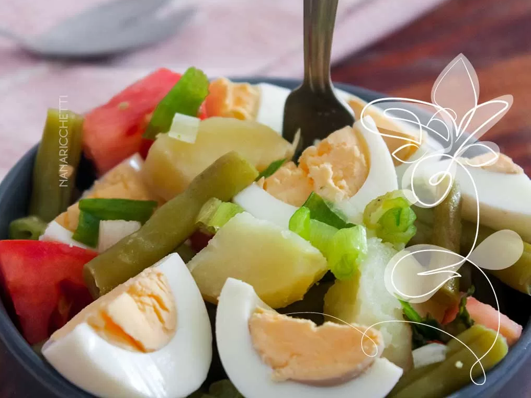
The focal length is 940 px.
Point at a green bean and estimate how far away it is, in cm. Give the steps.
Location: (168, 224)
Edge pixels: (89, 288), (247, 161)
Size in the image = √((247 - 89)² + (288 - 161)²) = 203 px
Actual size ≈ 4.9 cm
Depth = focal length × actual size / size in the image = 940 × 4.9 / 203 = 22.7 cm
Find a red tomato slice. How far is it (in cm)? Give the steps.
Location: (123, 120)
Edge pixels: (91, 158), (167, 69)
Size in the image = √((167 - 91)² + (158 - 69)²) = 117 px
Actual size ≈ 3.3 cm
Depth = focal length × actual size / size in the image = 940 × 3.3 / 117 = 26.5 cm
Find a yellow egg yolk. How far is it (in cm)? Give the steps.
Location: (312, 348)
Edge pixels: (251, 337), (375, 357)
Size in the image = √((375 - 251)² + (357 - 337)²) = 126 px
Actual size ≈ 2.6 cm
Depth = focal length × actual size / size in the image = 940 × 2.6 / 126 = 19.4 cm
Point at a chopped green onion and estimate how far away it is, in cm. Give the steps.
Location: (119, 209)
Edge pixels: (78, 206), (154, 210)
Size in the image = √((154 - 78)² + (210 - 206)²) = 76 px
Actual size ≈ 2.0 cm
Depth = focal length × actual size / size in the image = 940 × 2.0 / 76 = 24.7 cm
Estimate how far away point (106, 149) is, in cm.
26.5
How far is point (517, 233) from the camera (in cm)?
22.7
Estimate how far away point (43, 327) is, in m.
0.231
